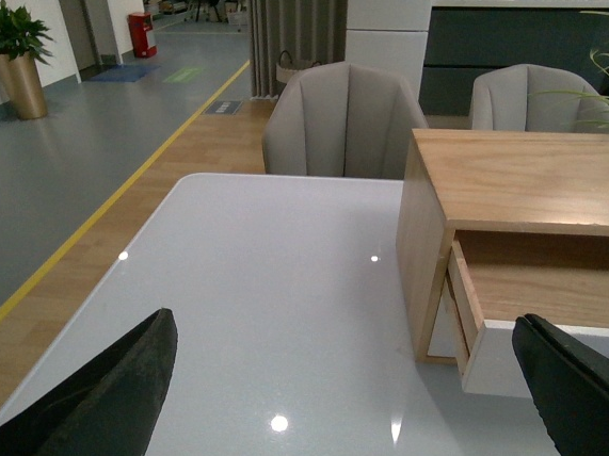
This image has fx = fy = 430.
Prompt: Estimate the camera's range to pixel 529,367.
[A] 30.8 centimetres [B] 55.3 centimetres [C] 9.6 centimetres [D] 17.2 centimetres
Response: [C]

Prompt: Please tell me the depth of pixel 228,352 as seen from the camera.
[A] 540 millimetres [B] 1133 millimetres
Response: [A]

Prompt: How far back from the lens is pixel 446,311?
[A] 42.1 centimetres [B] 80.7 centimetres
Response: [A]

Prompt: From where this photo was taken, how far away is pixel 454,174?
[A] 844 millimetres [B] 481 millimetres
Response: [B]

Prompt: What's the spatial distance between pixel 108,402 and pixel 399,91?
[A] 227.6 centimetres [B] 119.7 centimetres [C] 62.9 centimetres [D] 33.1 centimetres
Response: [B]

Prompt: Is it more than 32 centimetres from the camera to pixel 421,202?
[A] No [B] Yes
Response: [B]

